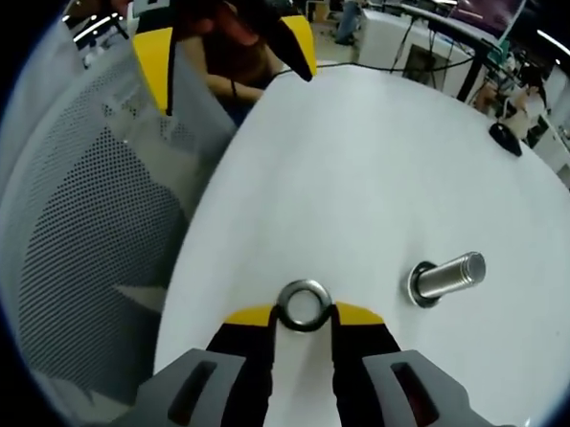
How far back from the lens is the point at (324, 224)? 156 millimeters
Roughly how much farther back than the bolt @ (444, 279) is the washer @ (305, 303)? 44 millimeters
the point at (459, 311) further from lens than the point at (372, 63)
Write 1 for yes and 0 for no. 0
